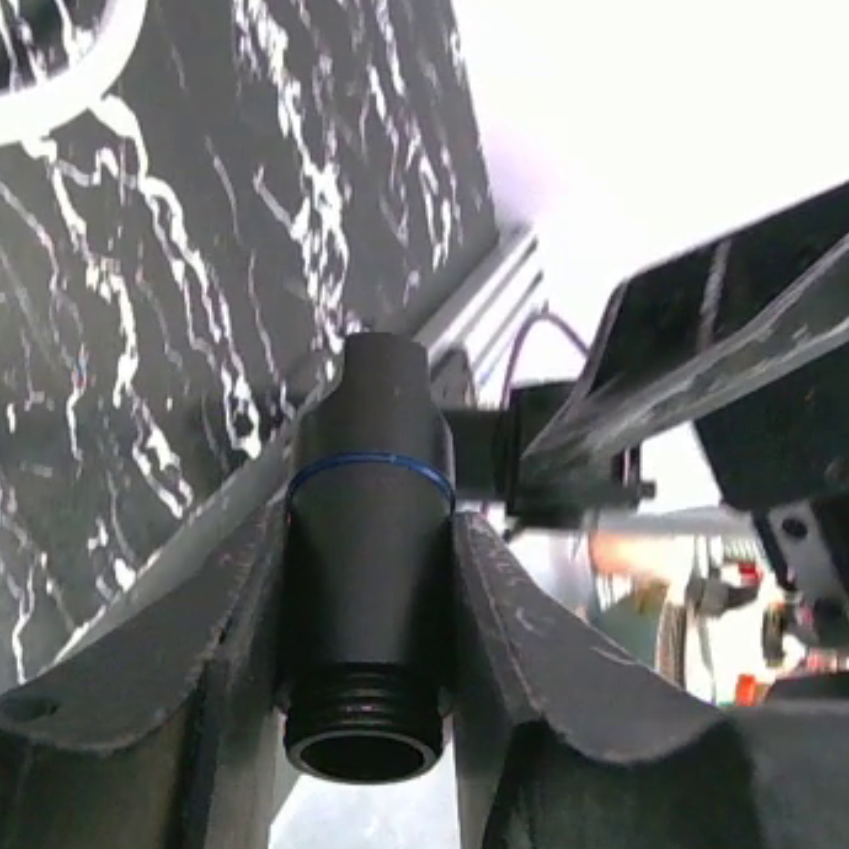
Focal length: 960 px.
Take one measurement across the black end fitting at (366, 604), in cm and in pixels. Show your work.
Actual size ≈ 6.6 cm
Edges: (364, 781), (371, 336)
Size in the image = √((371 − 364)² + (781 − 336)²) = 445 px
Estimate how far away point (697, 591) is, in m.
1.101
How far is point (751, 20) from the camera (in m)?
0.694
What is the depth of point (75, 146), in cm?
37.6
